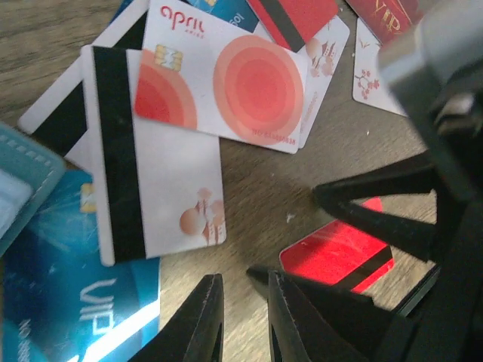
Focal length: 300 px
**Question:** If the teal card holder @ <26, 160> were pushed directly away from the centre of the photo, which way would it move in the image, right or left?
A: right
B: left
**Answer:** B: left

**Question:** Would the red credit card @ <337, 256> sit on the left once the photo is rotated through 180 degrees?
A: yes
B: no
**Answer:** A: yes

